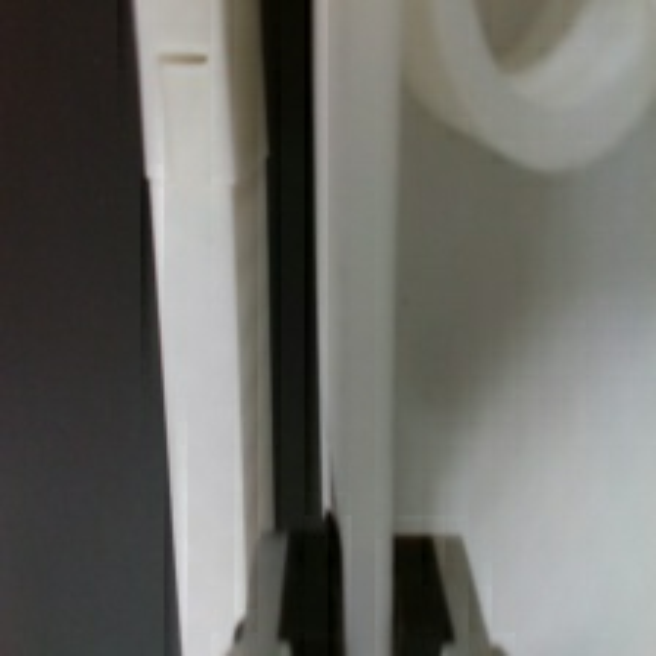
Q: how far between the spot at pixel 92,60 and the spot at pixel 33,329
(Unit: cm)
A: 5.6 centimeters
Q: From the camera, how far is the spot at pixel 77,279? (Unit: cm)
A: 14.8 centimeters
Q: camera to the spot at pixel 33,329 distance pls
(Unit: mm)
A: 154 millimeters
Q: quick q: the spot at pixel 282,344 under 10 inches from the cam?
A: yes
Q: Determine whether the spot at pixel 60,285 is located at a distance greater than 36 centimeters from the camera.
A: no
